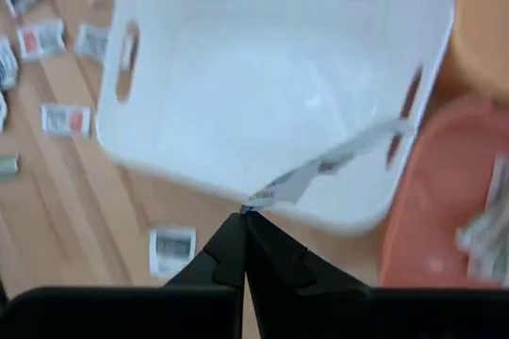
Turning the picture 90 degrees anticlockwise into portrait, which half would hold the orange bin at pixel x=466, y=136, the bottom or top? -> Top.
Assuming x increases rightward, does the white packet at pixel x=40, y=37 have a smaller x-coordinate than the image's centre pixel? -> Yes.
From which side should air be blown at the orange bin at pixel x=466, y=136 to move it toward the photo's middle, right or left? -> Right.
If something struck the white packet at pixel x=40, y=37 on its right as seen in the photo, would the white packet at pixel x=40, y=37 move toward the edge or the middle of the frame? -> The edge.
